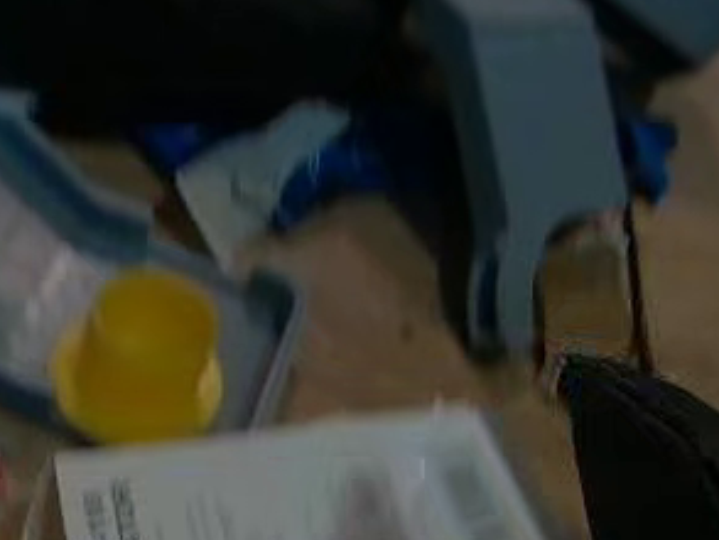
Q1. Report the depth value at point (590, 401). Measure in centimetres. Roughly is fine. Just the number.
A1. 11

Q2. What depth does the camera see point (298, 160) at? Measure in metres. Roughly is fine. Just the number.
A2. 0.22

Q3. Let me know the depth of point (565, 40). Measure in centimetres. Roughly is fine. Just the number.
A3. 24

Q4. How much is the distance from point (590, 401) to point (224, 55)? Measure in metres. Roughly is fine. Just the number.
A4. 0.13

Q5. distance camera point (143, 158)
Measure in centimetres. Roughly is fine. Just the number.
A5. 21

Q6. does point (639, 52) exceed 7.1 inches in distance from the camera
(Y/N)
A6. Y

